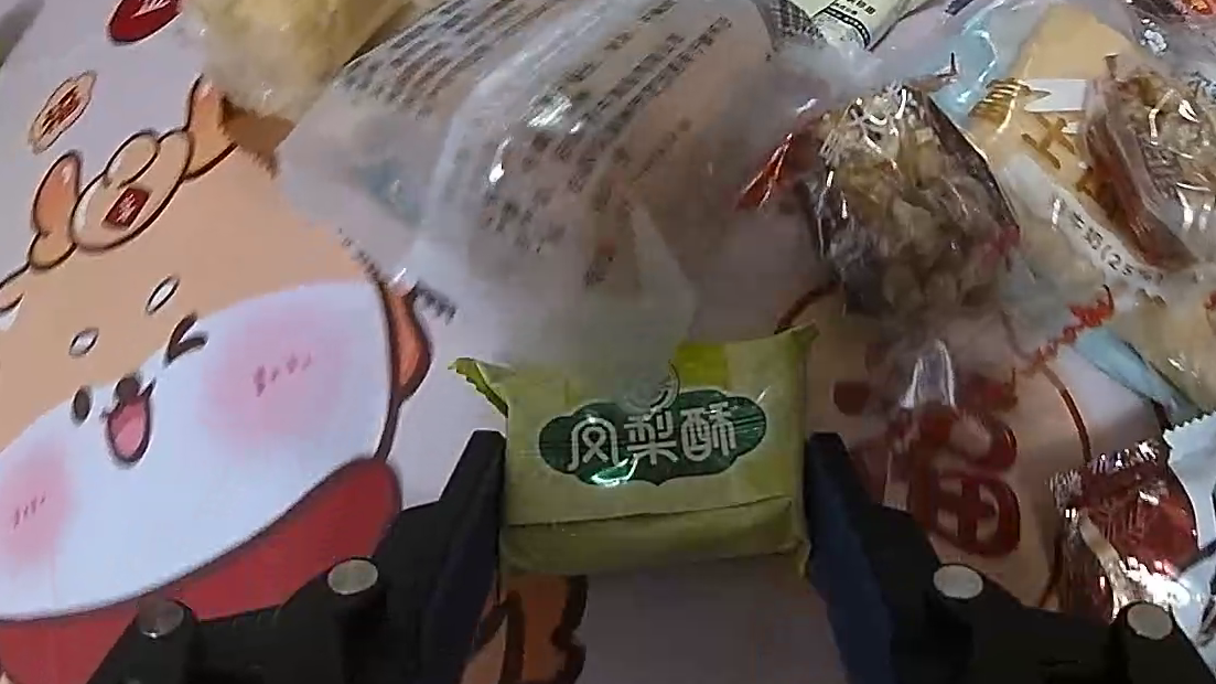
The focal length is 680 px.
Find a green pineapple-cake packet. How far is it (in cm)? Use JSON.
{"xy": [690, 469], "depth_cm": 10.7}
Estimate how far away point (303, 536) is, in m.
0.125
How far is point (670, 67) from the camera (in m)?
0.128
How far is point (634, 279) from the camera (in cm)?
11.8
